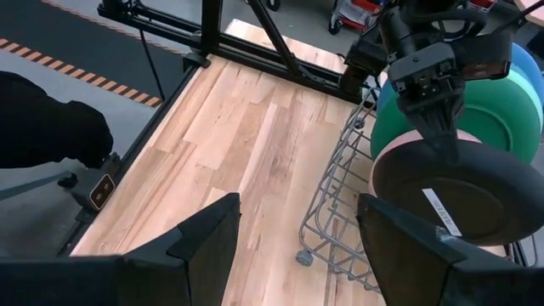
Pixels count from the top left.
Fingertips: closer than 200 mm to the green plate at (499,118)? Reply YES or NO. NO.
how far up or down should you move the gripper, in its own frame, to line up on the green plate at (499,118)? 36 mm down.
